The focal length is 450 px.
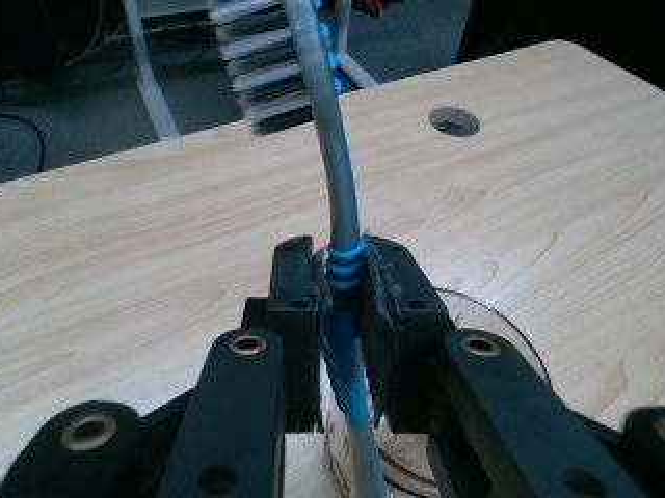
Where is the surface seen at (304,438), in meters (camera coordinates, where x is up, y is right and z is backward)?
(-0.103, -0.016, -0.243)

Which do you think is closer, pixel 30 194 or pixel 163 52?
pixel 30 194

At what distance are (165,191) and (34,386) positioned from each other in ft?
0.56

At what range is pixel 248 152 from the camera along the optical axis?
394mm

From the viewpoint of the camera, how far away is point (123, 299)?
0.28 m

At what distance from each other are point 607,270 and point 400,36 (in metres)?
1.99

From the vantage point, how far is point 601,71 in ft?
1.80

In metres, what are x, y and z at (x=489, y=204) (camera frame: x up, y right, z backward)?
(0.036, 0.127, -0.381)

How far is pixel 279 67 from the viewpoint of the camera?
0.289ft

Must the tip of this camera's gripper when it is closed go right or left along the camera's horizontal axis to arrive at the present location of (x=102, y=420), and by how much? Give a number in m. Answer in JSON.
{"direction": "left", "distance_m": 0.030}

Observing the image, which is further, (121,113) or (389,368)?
(121,113)

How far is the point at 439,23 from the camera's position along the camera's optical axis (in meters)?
2.19

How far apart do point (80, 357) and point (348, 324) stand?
0.23 metres

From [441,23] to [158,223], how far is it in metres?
2.24

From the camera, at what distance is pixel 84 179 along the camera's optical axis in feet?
1.15

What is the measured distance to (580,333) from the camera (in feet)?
1.01

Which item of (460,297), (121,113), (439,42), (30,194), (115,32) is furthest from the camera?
(439,42)

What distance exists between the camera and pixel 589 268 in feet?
1.14

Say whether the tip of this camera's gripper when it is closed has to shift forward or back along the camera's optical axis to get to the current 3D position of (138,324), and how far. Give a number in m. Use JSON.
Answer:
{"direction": "forward", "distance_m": 0.161}

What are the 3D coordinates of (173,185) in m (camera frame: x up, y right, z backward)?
(0.051, -0.130, -0.357)

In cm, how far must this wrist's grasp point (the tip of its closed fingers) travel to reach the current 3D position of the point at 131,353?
19.9

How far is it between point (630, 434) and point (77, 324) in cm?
28.9

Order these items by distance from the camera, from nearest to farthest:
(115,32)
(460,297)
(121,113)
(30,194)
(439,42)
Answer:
(460,297)
(30,194)
(121,113)
(115,32)
(439,42)

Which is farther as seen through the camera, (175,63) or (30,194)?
(175,63)

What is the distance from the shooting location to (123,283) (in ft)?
0.96

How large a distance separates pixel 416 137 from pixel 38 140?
1425 millimetres

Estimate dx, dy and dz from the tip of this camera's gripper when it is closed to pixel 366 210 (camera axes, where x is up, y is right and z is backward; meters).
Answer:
(0.038, 0.027, -0.248)
